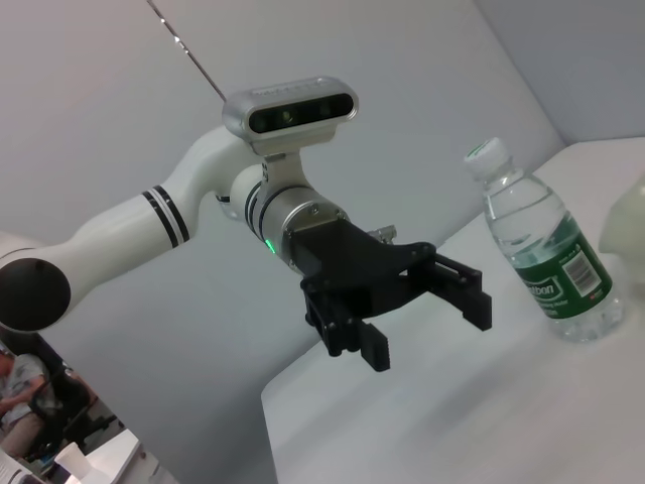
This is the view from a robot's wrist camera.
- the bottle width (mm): 59
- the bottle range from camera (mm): 469
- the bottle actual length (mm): 178
